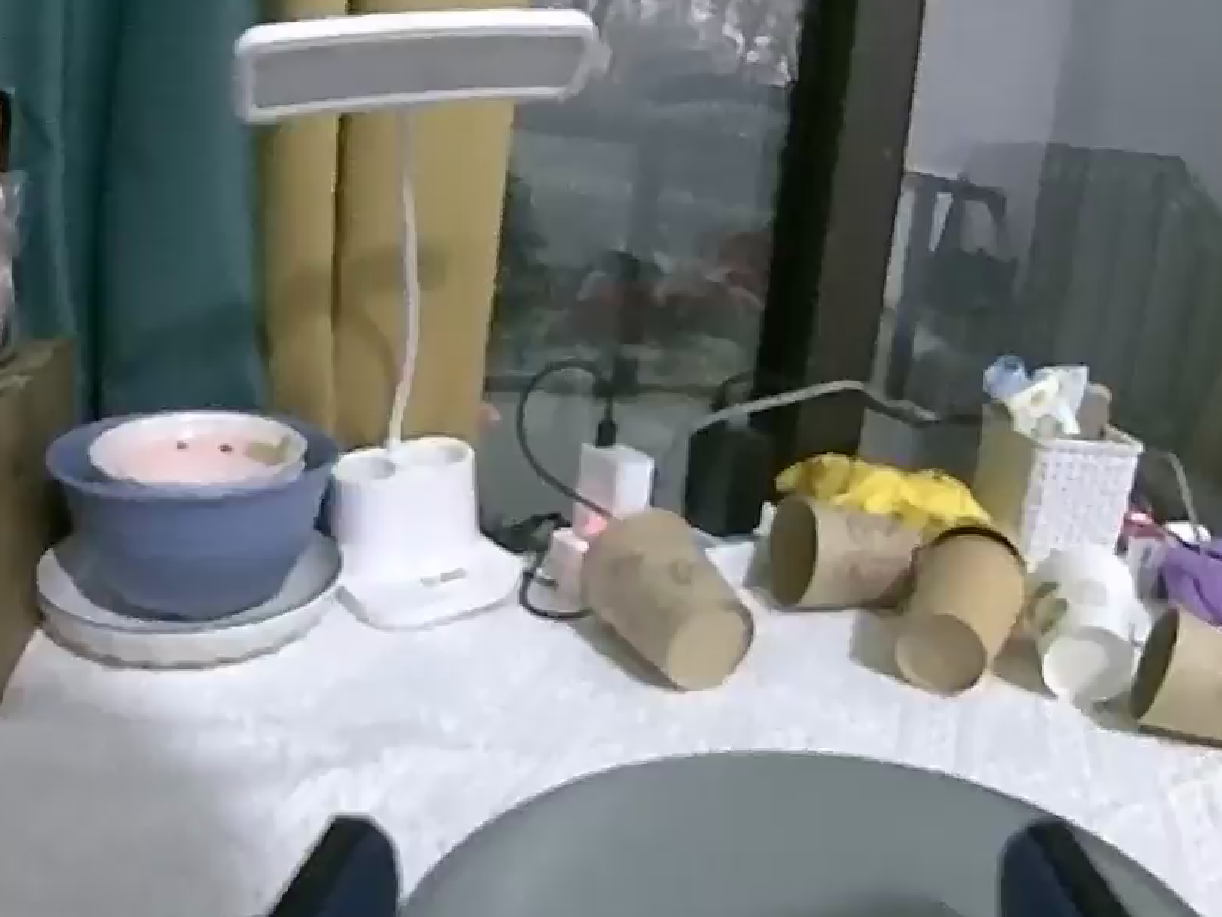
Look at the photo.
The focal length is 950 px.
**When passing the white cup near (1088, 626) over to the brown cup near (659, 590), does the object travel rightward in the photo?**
no

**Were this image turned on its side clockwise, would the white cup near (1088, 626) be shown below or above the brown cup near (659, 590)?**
below

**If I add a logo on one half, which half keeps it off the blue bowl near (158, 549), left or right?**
right

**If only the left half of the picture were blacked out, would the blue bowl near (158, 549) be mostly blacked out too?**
yes

